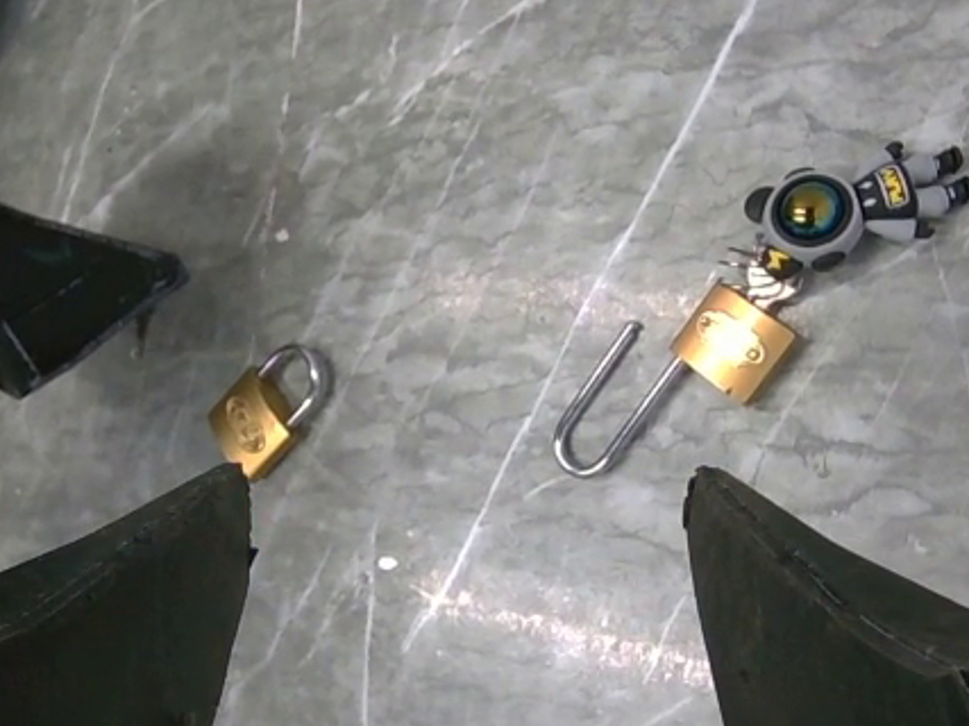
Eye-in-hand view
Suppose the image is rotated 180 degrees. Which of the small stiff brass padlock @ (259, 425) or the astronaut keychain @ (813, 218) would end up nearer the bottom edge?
the astronaut keychain
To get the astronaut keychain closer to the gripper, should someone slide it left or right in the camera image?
left
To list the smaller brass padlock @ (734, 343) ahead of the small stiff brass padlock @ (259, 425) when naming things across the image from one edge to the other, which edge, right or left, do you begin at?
right
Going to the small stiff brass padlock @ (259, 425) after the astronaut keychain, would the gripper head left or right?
left
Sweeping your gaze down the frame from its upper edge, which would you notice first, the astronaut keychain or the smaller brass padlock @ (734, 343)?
the astronaut keychain
